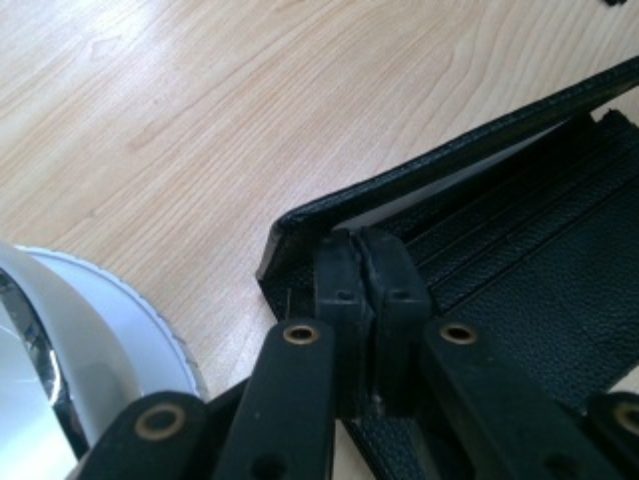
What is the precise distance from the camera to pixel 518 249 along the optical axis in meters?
0.176

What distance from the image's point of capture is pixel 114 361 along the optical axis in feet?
0.302

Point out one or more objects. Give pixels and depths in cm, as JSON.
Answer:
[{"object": "black wallet", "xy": [574, 241], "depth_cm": 17.8}]

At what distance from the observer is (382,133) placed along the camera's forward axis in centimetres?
21.0

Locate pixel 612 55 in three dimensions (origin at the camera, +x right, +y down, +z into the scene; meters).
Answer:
(0.163, -0.103, 0.244)

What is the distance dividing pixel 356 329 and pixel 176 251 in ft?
0.391

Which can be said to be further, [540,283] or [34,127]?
[34,127]

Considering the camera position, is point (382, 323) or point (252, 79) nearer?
point (382, 323)

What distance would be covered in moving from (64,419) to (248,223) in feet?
0.399

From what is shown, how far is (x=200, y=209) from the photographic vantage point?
18.7 centimetres

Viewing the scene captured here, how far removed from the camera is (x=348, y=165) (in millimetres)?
202

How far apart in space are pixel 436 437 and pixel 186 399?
4.1cm

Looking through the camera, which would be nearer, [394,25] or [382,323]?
[382,323]

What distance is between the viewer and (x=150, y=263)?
0.176 meters

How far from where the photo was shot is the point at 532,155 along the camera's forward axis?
0.193 meters

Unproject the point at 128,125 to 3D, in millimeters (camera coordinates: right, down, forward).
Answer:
(-91, -55, 203)

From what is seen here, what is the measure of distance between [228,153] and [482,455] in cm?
17.3

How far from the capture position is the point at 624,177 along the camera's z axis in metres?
0.192
